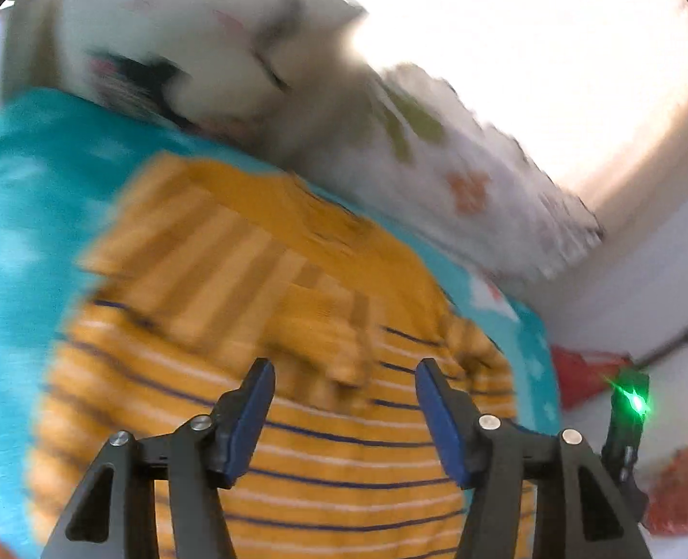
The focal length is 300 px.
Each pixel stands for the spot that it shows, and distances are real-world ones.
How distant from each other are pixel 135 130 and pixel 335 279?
338 millimetres

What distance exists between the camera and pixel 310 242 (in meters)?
0.329

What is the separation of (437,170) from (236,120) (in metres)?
0.277

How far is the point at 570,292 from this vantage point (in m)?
0.574

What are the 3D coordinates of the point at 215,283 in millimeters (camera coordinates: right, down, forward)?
(-107, 3, 234)

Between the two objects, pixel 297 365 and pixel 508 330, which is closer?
pixel 297 365

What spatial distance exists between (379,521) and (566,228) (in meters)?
0.537

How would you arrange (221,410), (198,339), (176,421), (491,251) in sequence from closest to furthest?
1. (221,410)
2. (176,421)
3. (198,339)
4. (491,251)

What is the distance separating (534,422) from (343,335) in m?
0.428

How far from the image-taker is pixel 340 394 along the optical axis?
0.826ft

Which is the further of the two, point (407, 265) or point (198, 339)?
point (407, 265)

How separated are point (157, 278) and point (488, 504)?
9.62 inches

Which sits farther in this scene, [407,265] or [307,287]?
[407,265]

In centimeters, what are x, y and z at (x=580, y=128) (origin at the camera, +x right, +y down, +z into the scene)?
(38.5, -25.0, 32.3)

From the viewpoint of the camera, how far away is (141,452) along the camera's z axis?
0.061m

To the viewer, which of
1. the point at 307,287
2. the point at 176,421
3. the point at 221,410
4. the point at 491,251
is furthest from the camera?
the point at 491,251

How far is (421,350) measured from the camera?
1.074 feet

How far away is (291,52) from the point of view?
0.227 m

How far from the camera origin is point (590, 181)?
389 millimetres

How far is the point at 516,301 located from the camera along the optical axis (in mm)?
610

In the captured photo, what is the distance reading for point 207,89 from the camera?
0.259 m

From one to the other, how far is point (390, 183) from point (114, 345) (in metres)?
0.390

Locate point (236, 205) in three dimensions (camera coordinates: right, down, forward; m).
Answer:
(-0.116, -0.080, 0.300)
